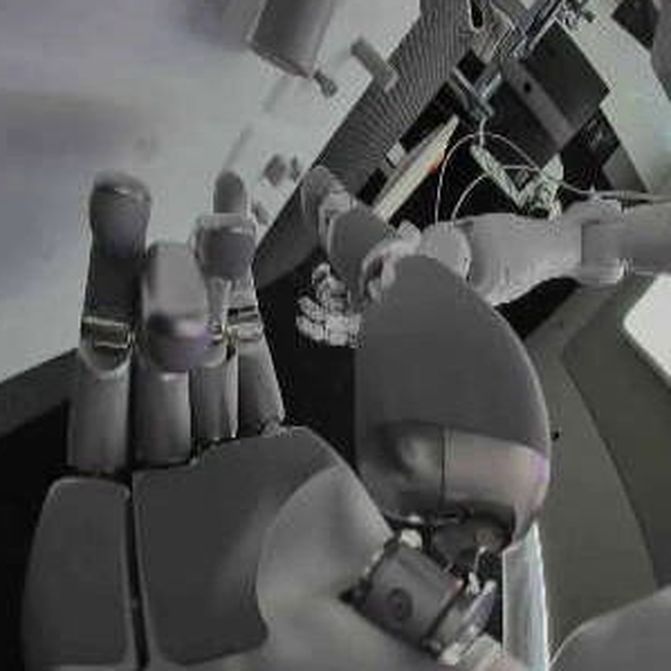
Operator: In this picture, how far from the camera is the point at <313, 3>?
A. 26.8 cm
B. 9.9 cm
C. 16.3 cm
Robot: B. 9.9 cm
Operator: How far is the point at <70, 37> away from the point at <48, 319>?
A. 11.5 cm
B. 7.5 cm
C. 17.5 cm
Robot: C. 17.5 cm
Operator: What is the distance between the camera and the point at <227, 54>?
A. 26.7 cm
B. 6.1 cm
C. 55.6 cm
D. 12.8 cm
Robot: D. 12.8 cm
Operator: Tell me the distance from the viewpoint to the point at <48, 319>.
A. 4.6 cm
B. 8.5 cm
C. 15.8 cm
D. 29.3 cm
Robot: C. 15.8 cm
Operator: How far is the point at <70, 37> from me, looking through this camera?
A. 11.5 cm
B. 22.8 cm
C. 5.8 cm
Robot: C. 5.8 cm
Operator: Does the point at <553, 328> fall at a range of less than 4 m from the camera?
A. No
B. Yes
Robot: B. Yes
